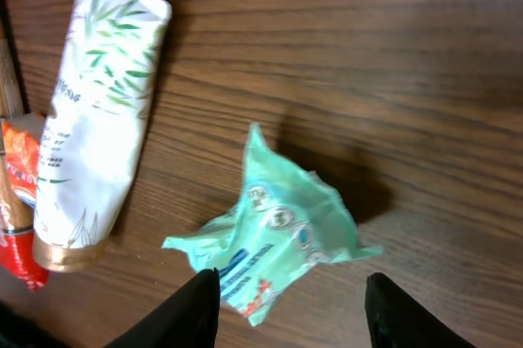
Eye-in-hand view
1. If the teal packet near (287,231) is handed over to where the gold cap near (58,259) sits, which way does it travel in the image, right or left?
Left
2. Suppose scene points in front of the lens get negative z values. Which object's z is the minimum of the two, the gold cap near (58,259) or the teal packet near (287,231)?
The gold cap
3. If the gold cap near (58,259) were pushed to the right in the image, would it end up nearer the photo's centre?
Yes
